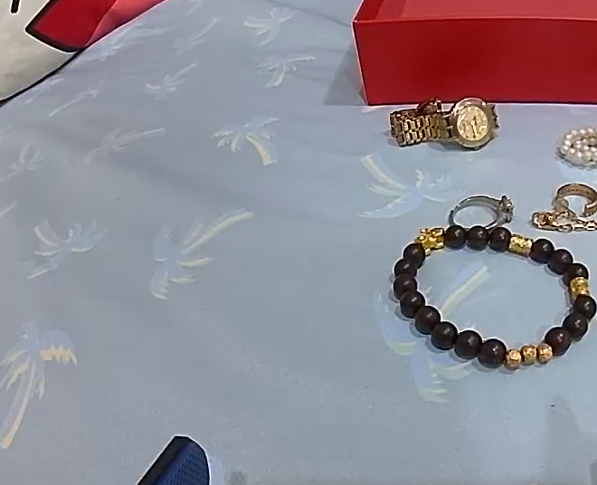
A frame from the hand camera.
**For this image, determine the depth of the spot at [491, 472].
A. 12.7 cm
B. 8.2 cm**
A

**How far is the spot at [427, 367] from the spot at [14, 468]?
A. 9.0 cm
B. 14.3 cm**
B

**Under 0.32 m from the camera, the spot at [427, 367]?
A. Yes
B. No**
A

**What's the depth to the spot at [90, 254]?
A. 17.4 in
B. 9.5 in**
B

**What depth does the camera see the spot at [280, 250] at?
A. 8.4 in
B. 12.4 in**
A

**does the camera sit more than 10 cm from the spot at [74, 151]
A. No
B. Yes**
B

